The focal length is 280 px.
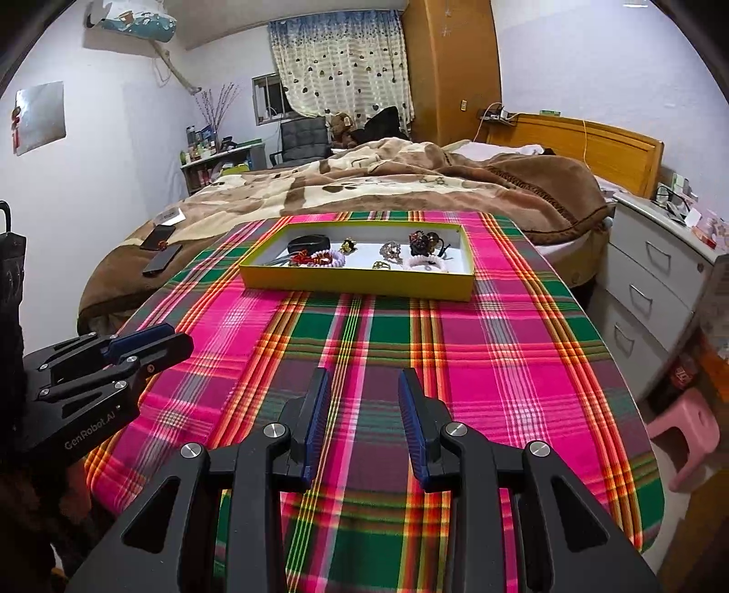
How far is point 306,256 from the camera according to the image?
1.283 feet

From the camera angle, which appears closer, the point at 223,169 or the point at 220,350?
the point at 220,350

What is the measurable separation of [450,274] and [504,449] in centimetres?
21.9

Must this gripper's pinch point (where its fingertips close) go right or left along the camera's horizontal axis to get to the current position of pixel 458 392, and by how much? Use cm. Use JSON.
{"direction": "right", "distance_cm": 7.2}

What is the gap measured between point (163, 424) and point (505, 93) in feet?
8.114

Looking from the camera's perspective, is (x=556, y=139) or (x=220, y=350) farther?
(x=556, y=139)

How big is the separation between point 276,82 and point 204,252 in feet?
8.796

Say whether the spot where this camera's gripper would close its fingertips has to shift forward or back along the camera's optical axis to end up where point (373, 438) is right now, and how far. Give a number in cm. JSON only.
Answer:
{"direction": "forward", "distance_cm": 4.5}

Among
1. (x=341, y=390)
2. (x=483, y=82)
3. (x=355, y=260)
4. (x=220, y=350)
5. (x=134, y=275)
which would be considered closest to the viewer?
(x=341, y=390)

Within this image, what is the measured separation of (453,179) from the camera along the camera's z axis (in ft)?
3.237

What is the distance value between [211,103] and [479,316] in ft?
10.348

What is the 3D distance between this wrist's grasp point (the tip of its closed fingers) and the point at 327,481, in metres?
0.079

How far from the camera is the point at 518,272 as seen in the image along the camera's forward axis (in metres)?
0.329

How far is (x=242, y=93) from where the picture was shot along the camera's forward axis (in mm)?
2017

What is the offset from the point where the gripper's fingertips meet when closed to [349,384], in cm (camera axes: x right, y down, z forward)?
(-1.1, 2.5, 8.6)

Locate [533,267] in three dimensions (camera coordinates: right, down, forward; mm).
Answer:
(239, -54, 338)

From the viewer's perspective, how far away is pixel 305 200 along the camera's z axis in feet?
2.927

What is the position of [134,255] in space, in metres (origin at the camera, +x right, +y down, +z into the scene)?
(-0.678, -0.149, 0.617)

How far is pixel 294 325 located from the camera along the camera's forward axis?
0.917 feet

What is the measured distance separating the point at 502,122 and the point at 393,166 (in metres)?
1.148

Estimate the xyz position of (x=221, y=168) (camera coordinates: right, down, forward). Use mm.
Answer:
(-1304, -1268, 2132)

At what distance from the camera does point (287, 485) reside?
66mm

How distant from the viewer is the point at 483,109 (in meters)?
1.603

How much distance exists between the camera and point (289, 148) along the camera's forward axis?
7.641ft

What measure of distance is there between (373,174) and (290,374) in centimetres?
111.8

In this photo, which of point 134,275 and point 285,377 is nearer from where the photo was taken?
point 285,377

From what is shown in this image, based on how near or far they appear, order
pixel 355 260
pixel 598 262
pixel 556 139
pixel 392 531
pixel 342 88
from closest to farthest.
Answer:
pixel 392 531, pixel 355 260, pixel 598 262, pixel 556 139, pixel 342 88
